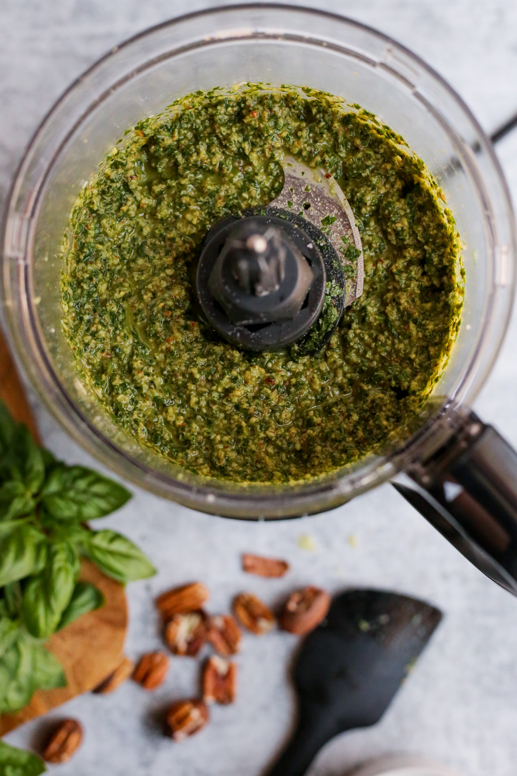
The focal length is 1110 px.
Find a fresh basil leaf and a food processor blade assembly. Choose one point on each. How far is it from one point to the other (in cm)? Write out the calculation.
Fresh basil leaf: at (50, 589), depth ≈ 54.8 cm
Food processor blade assembly: at (282, 267), depth ≈ 45.5 cm
Gap in the image plane ≈ 18.7 cm
Depth gap = 54.8 − 45.5 = 9.3 cm
Total distance = √(gap in the image plane² + depth gap²) = √(18.7² + 9.3²) = 20.9 cm
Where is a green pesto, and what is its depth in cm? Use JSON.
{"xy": [216, 376], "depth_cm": 49.9}
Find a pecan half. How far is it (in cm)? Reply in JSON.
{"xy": [182, 600], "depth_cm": 61.4}
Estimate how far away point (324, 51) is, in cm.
48.9
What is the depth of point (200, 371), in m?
0.499
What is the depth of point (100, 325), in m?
0.498
